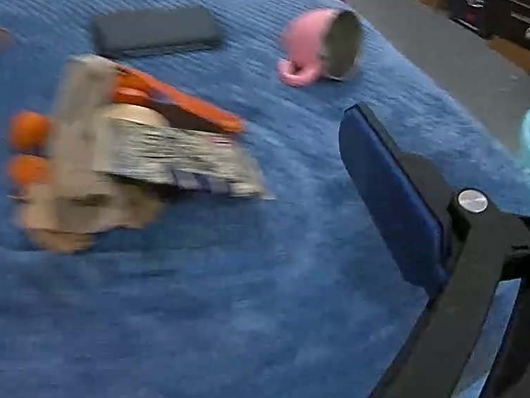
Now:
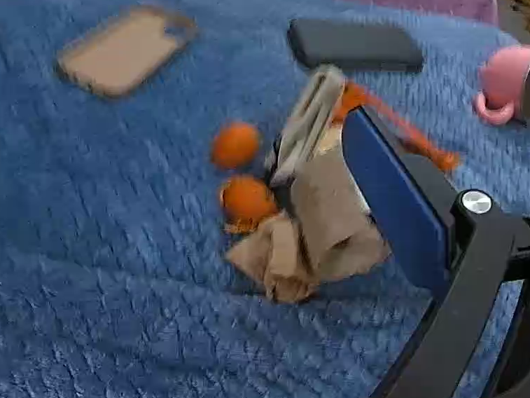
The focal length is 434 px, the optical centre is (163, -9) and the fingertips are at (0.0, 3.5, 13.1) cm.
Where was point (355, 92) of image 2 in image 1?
[125, 73]
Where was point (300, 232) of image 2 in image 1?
[54, 193]
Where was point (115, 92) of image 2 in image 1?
out of view
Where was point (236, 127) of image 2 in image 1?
[22, 116]
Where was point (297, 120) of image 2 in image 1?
[59, 105]
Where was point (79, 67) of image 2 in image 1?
out of view
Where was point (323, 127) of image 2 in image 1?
[91, 109]
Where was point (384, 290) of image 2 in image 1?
[159, 242]
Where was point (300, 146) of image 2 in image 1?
[64, 126]
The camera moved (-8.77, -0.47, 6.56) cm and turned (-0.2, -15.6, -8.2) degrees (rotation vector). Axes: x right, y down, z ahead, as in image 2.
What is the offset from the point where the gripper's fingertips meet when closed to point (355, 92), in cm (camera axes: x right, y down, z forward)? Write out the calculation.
Match in image 1: (125, 73)
Lens distortion: too large to triangulate
Depth ≈ 30.0 cm
Right of the camera ≈ 14.6 cm
Down from the camera ≈ 7.7 cm
From the fingertips = (right, down, depth) − fingertips = (14.6, 7.7, 30.0) − (0.0, 3.5, 13.1) = (14.6, 4.2, 16.9) cm
If I closed now, would that point be between the fingertips? no
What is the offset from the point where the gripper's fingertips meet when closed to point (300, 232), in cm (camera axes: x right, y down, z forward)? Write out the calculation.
Match in image 1: (54, 193)
Lens distortion: too large to triangulate
Depth ≈ 18.8 cm
Right of the camera ≈ 7.0 cm
Down from the camera ≈ 12.3 cm
From the fingertips = (right, down, depth) − fingertips = (7.0, 12.3, 18.8) − (0.0, 3.5, 13.1) = (7.0, 8.8, 5.7) cm
If I closed now, would that point be between the fingertips? no
